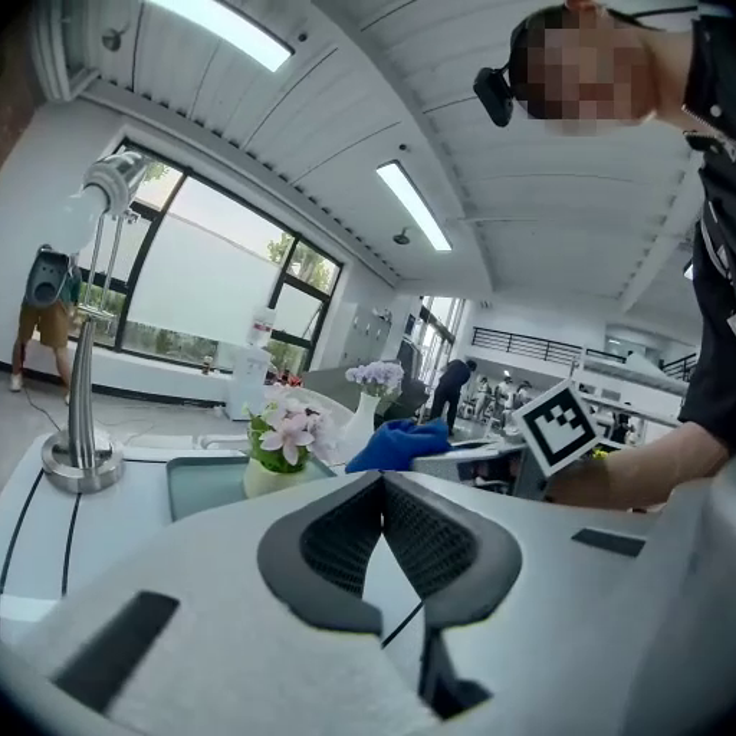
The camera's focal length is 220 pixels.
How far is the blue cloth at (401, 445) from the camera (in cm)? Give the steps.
Physical span ≈ 9.8 cm
Edges: (366, 446), (448, 444)
Span in the image = √((448 - 366)² + (446 - 444)²) = 82 px
Depth = focal length · physical span / span in the image = 220 · 9.8 / 82 = 26.3 cm
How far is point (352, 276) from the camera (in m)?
3.49
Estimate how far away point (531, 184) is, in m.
1.30
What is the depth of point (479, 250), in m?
2.25
